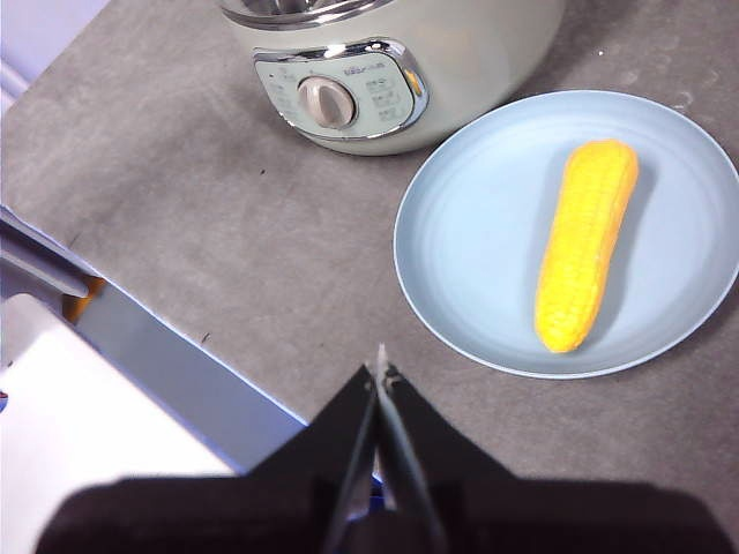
[request] Would a small pan to the left move the corn closer to the edge of the picture?
[reply] yes
[request] Would a person facing the camera need to reach to their right to get the corn?
[reply] no
